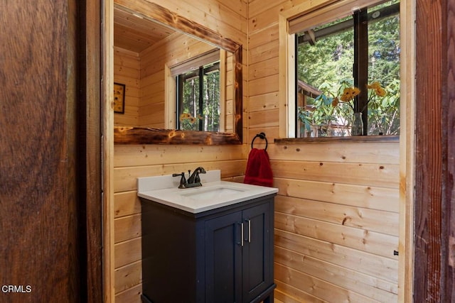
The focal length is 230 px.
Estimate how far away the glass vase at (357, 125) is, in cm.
155.8
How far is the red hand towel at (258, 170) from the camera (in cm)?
186.7
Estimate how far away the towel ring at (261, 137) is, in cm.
196.0
